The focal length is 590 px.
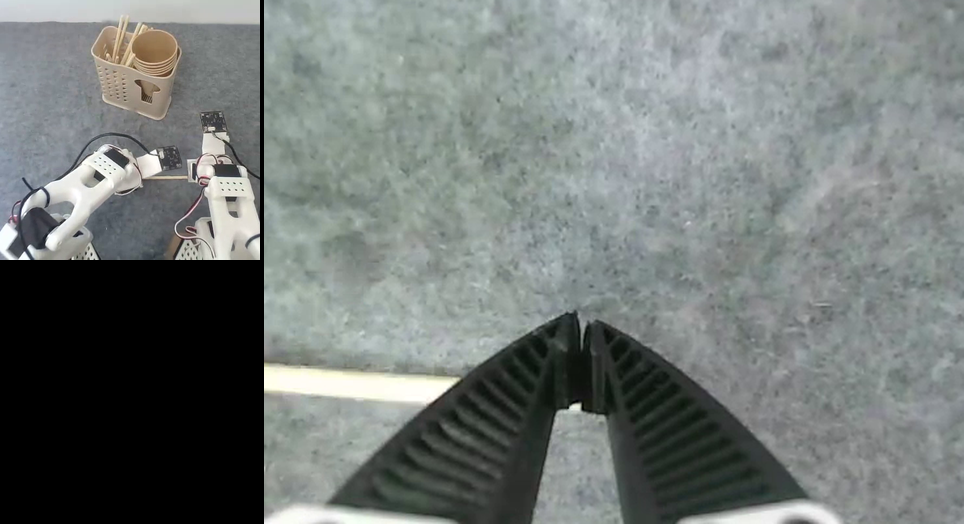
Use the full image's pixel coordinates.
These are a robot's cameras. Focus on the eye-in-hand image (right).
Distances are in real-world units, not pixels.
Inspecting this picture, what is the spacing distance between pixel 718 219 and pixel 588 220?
1.17 inches

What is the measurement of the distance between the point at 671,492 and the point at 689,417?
16 millimetres

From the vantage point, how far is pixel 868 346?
140 millimetres

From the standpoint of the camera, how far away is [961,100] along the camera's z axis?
13.2 cm

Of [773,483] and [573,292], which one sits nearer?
[773,483]

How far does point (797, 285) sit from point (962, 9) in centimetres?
7.1

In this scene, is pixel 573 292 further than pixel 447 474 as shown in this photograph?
Yes

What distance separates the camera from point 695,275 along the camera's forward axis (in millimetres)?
138

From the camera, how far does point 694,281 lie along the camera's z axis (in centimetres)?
13.8

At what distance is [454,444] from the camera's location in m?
0.092

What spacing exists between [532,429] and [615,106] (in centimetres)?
7.2

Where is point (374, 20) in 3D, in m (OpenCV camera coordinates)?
(-0.053, -0.053, 0.129)

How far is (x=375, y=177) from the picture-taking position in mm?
134

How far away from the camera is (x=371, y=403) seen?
0.140m

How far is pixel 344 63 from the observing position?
0.426ft

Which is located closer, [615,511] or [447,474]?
[447,474]

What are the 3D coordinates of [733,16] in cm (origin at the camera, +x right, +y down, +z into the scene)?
(2.6, -5.5, 13.0)
